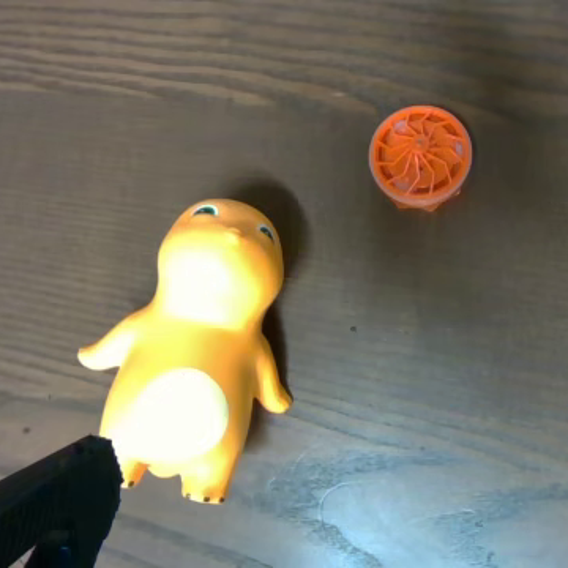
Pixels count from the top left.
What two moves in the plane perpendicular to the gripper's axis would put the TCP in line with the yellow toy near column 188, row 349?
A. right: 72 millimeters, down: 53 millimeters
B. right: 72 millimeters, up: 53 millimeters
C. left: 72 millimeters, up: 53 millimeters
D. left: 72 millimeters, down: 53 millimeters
D
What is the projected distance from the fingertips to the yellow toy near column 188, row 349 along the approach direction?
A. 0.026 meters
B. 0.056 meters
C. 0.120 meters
C
